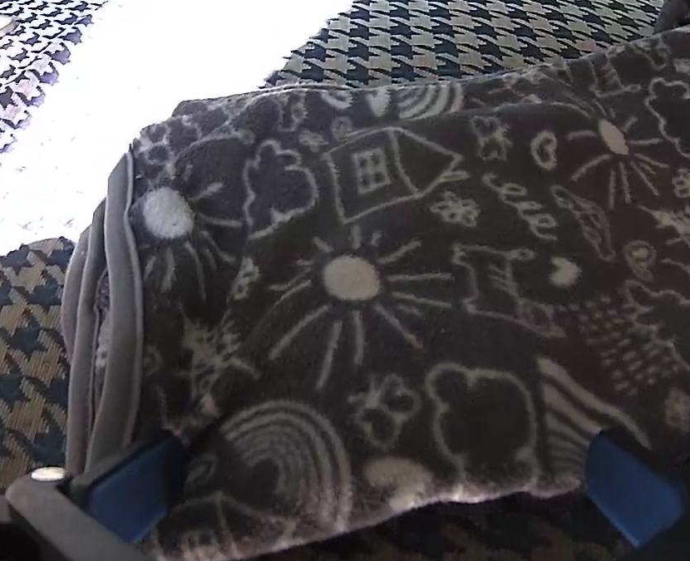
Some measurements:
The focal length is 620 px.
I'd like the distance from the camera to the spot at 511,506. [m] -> Looks like 0.160 meters.
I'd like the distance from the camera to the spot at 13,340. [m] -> Looks like 0.215 meters.
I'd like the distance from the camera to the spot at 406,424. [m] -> Looks like 0.143 meters.
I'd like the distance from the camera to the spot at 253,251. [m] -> Looks like 0.194 meters.
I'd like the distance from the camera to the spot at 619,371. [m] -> Looks like 0.164 meters.
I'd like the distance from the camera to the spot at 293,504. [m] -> Looks like 0.137 meters.
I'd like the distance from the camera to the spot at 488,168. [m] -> The camera is 0.217 meters from the spot at 488,168.
